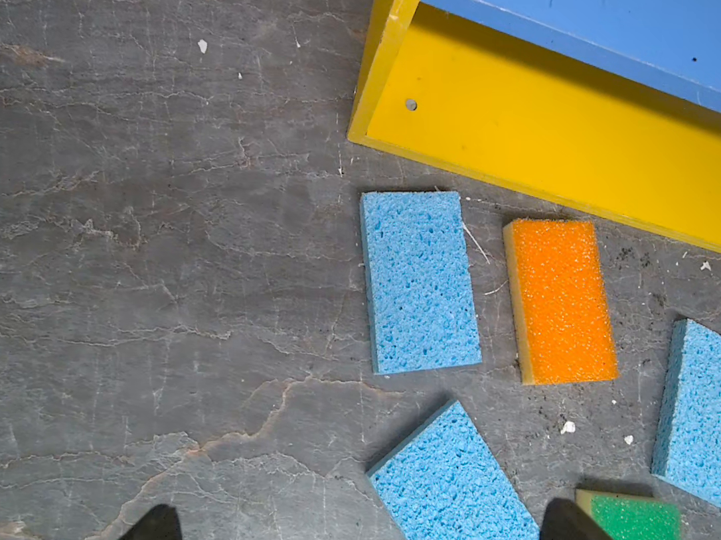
Assume the light blue sponge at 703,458 stays where it is. Does the gripper need to move right to align with it? Return a boolean. True
Measured from the camera's view, what's the offset of the scourer at 552,248 from the light blue sponge at 703,458 in left/right, up/down and forward/back? 11.1 centimeters to the left, then 14.8 centimeters up, then 0.4 centimeters forward
